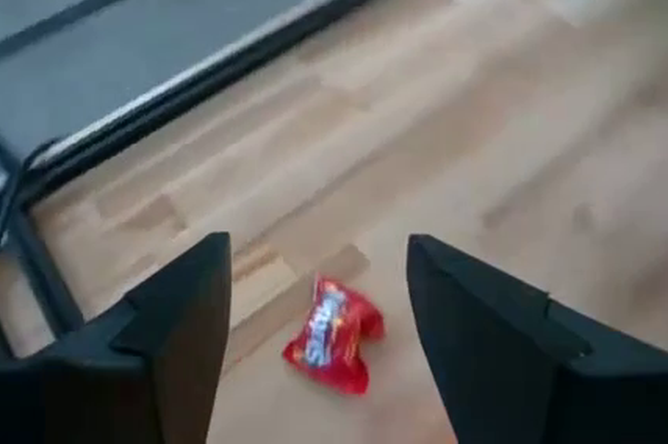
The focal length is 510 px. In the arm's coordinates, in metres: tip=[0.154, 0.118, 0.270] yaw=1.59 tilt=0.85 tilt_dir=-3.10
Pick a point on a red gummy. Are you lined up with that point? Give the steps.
Red gummy: pixel (321, 352)
Where the gripper would land if lowered straight down: (303, 385)
Error right in the image ≈ 0.013 m
Error up in the image ≈ 0.020 m
Image right, in the arm's axes = (cos(yaw), sin(yaw)) = (cos(1.59), sin(1.59)) = (-0.019, 1.000)
Image up, in the arm's axes = (-sin(yaw), cos(yaw)) = (-1.000, -0.019)
Move = error right * image right + error up * image up = 0.013 * (-0.019, 1.000) + 0.020 * (-1.000, -0.019) = (-0.020, 0.013) m
Target = tip + move = (0.154, 0.118) + (-0.020, 0.013) = (0.134, 0.131) m
Distance to move = sqrt((-0.020)^2 + 0.013^2) = 0.024 m
Lined up (within 0.02 m)? 0.024 >= 0.02, so no
